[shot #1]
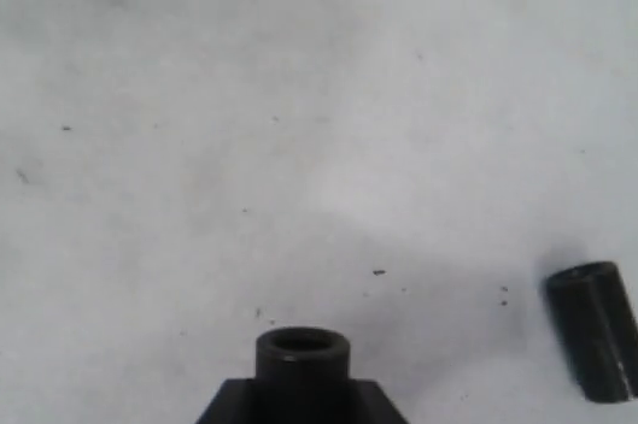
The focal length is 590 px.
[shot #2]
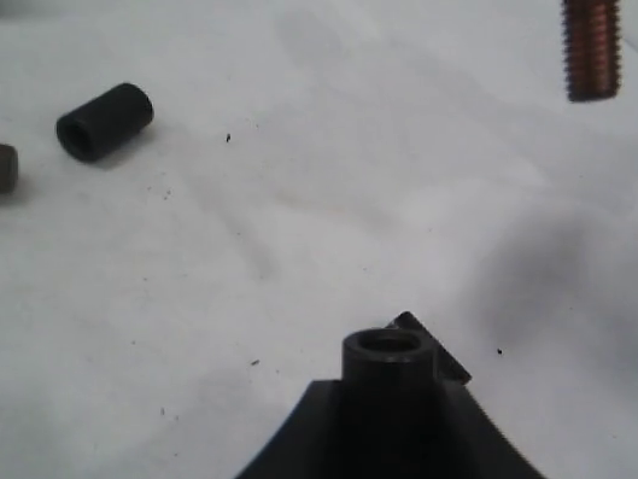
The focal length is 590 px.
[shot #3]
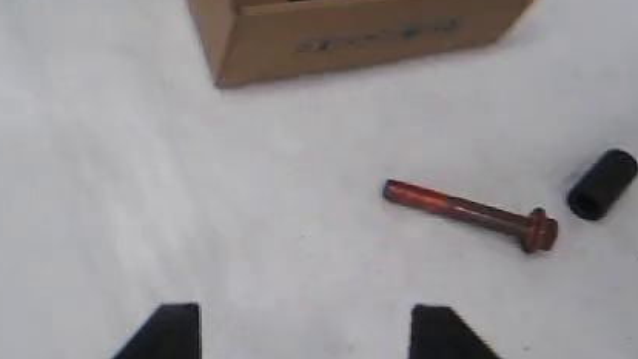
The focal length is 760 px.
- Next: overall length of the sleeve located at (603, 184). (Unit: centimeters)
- I'd guess 3.7 centimeters.
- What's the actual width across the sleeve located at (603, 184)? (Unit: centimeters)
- That'd be about 1.8 centimeters.
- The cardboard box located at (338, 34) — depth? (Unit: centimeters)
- Approximately 32.4 centimeters.
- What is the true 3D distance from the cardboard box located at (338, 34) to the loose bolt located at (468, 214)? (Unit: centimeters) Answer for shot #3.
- About 9.4 centimeters apart.
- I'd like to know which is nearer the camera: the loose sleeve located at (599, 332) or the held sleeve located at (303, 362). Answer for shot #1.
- The held sleeve is closest.
